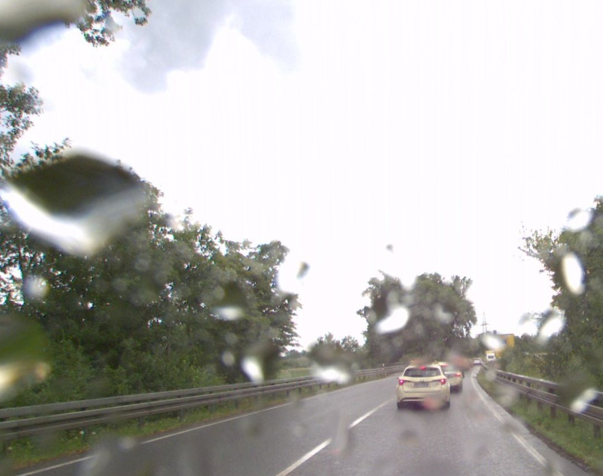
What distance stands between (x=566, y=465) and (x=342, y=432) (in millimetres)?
5795

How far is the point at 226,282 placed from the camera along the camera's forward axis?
92.2 feet

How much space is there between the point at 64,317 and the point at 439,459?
45.9ft

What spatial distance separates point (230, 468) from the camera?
787cm

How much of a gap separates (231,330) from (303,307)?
3.91 meters

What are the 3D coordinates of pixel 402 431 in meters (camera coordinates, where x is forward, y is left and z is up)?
(11.19, -2.18, -4.12)

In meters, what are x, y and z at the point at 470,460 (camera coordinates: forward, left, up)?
(7.44, -2.52, -3.26)

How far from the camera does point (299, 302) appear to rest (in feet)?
101

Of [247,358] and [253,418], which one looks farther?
[247,358]

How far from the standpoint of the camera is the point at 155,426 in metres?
15.1

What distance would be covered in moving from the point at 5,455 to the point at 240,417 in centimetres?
703

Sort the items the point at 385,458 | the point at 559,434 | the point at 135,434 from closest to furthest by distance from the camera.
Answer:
1. the point at 385,458
2. the point at 559,434
3. the point at 135,434

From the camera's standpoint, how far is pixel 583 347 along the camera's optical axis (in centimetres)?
1519

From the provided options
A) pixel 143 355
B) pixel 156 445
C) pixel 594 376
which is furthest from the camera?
pixel 143 355

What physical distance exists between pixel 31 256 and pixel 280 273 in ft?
46.3

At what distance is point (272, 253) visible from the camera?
3265cm

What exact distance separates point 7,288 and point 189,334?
9.02 meters

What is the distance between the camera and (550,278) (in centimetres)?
2438

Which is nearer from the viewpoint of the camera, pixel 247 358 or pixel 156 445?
pixel 156 445

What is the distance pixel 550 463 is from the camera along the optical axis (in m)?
6.77

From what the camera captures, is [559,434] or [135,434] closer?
[559,434]

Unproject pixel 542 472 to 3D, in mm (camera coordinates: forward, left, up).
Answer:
(6209, -3126, -2980)

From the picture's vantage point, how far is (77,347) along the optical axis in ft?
58.8
